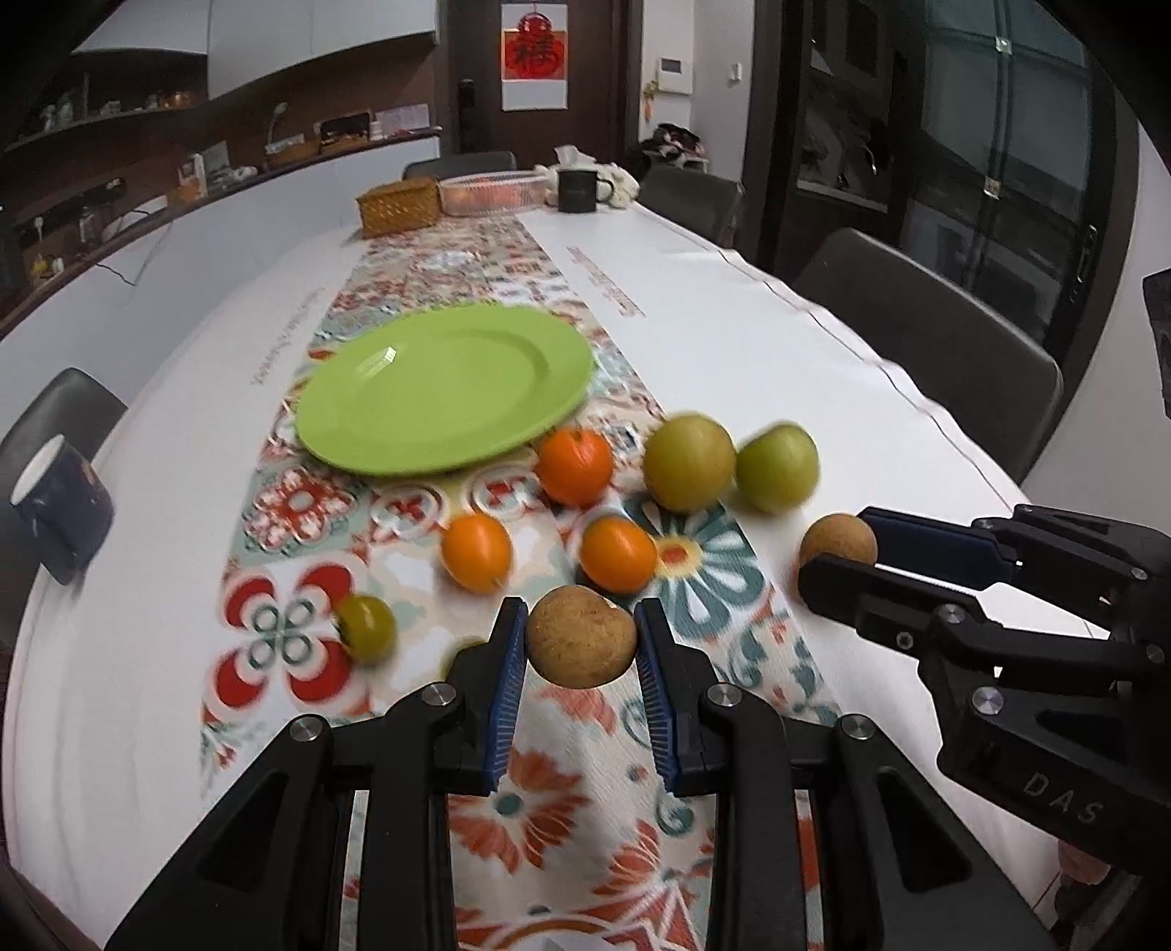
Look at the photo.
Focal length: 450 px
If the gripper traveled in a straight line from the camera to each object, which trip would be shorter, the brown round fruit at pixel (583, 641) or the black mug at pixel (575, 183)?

the brown round fruit

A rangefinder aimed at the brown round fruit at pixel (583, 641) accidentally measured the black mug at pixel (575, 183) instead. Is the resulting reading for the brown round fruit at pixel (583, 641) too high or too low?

too high

